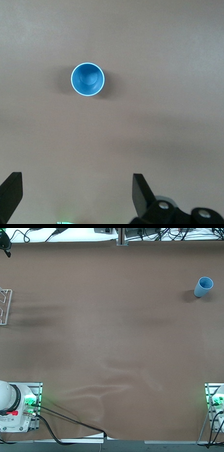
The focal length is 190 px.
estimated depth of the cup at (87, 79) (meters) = 0.546
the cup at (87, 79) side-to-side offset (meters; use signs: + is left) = -0.003
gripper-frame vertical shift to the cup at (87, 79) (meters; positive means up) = +0.098
